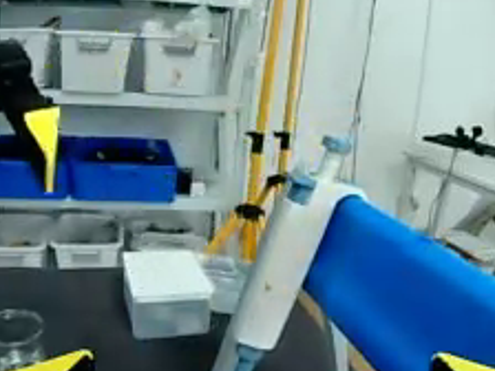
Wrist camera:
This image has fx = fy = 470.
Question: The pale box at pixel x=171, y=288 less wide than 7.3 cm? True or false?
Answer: false

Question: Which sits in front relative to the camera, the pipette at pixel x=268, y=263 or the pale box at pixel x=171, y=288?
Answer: For the pipette at pixel x=268, y=263 versus the pale box at pixel x=171, y=288, closer to the camera is the pipette.

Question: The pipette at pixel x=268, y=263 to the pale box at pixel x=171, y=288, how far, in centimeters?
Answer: As the crow flies, the pipette at pixel x=268, y=263 to the pale box at pixel x=171, y=288 is 32 cm.

